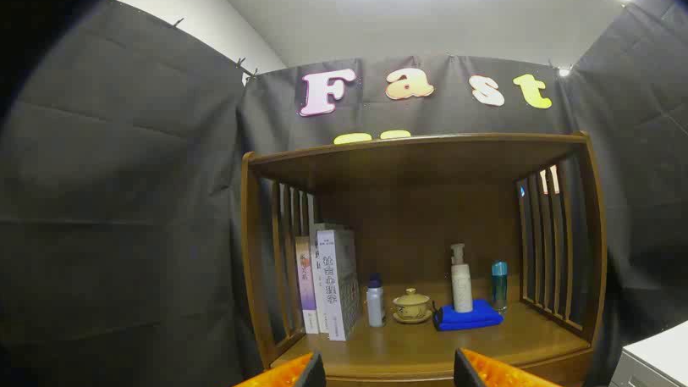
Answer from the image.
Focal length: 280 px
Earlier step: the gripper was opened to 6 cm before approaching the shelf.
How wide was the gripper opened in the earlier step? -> The gripper was opened to 6 cm.
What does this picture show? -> It shows a robot gripper's view of a wooden shelf holding books, bottles, a lidded pot and a blue cloth, with colorful letters on a black backdrop above.
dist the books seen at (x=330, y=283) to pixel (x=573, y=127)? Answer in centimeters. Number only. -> 156.2
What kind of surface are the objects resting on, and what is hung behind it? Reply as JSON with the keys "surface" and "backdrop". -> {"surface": "brown wooden shelf", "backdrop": "black fabric or sheeting"}
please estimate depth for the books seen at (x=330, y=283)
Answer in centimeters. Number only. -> 48.3
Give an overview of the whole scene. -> A brown wooden shelf with slatted sides holds some upright books, a few bottles, a small lidded pot and a folded blue cloth. Black sheeting hangs behind and around it, with colorful letters fixed above the shelf. Two gripper fingers with orange parts show at the bottom edge, and part of a white object is at the lower right.
